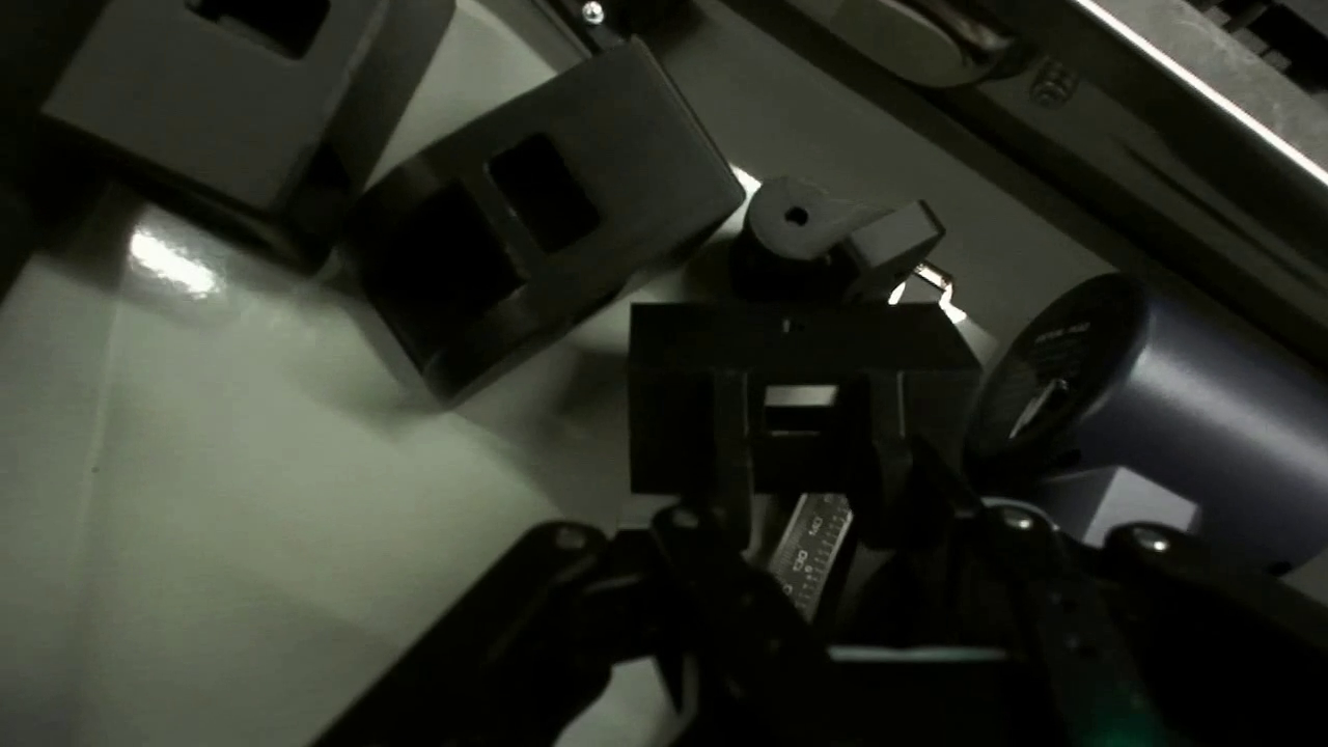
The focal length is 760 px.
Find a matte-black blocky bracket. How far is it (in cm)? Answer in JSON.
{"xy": [803, 338], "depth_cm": 16.0}
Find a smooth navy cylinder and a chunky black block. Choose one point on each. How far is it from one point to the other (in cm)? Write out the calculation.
Smooth navy cylinder: pixel (1214, 414), depth ≈ 17.7 cm
Chunky black block: pixel (633, 156), depth ≈ 16.4 cm
Offset in the image plane ≈ 14.6 cm
Depth offset = 17.7 - 16.4 = 1.3 cm
Straight-line distance = √(offset in the image plane² + depth offset²) = √(14.6² + 1.3²) = 14.7 cm
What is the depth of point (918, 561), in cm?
15.0
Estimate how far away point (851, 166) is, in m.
0.22
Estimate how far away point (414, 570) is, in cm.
18.9
